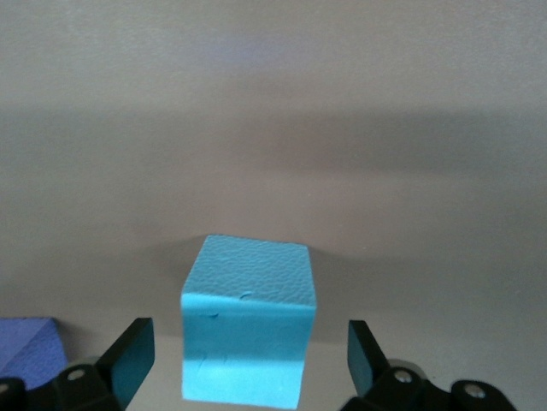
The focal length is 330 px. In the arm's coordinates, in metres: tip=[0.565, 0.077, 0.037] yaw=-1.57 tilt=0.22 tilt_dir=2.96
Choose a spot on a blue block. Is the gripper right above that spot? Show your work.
Blue block: pixel (248, 300)
Spot straight below the gripper: (253, 327)
Offset right in the image ≈ -0.001 m
Offset up in the image ≈ 0.026 m
Image right, in the arm's axes = (cos(yaw), sin(yaw)) = (cos(-1.57), sin(-1.57)) = (0.001, -1.000)
Image up, in the arm's axes = (-sin(yaw), cos(yaw)) = (1.000, 0.001)
Move = offset right × image right + offset up × image up = -0.001 × (0.001, -1.000) + 0.026 × (1.000, 0.001) = (0.026, 0.001) m
New position = tip + move = (0.565, 0.077) + (0.026, 0.001) = (0.591, 0.078) m
Distance to move = √(0.026² + 0.001²) = 0.026 m
Lined up (within 0.02 m)? 0.026 ≥ 0.02, so no
